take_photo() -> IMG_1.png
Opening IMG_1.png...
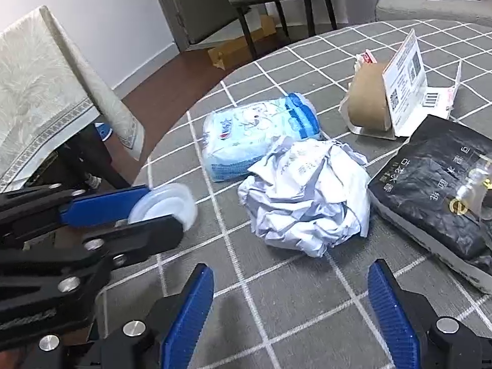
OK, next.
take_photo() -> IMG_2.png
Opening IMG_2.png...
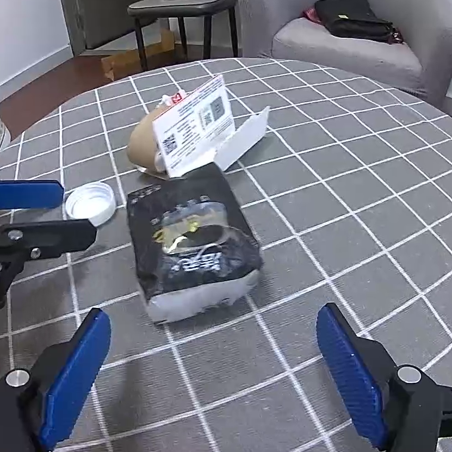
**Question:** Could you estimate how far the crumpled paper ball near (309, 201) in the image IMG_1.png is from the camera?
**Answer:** 12 centimetres

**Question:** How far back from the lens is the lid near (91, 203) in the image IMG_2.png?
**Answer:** 20 centimetres

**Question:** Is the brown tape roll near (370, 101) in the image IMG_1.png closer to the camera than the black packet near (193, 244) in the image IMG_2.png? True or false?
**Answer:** false

